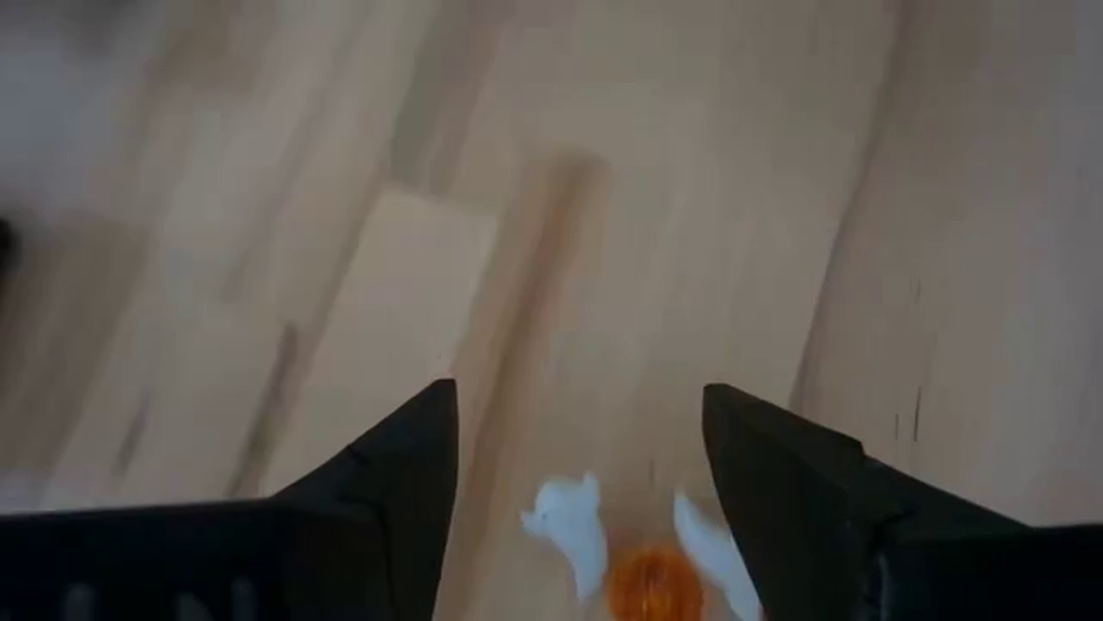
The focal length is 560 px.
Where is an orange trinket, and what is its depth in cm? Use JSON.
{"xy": [652, 583], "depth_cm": 14.2}
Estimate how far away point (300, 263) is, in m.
0.174
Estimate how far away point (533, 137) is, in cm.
17.1
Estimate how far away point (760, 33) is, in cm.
16.7
